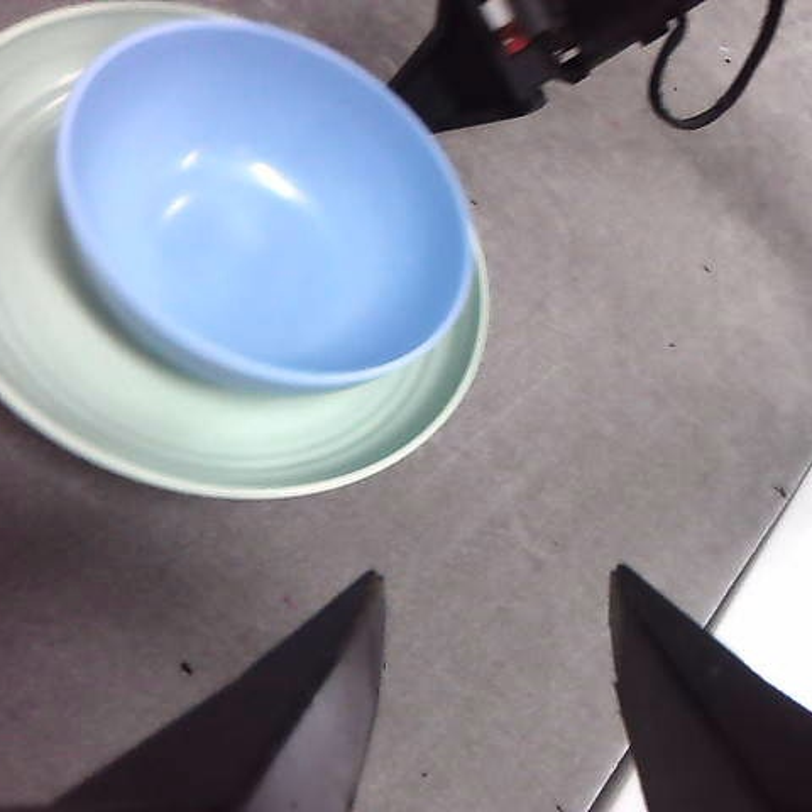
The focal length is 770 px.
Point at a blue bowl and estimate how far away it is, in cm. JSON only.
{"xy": [268, 215], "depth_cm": 33.5}
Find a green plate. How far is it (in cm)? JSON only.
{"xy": [31, 330], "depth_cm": 28.3}
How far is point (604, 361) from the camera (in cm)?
43.9
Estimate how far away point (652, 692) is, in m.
0.10
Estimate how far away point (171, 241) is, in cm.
31.5
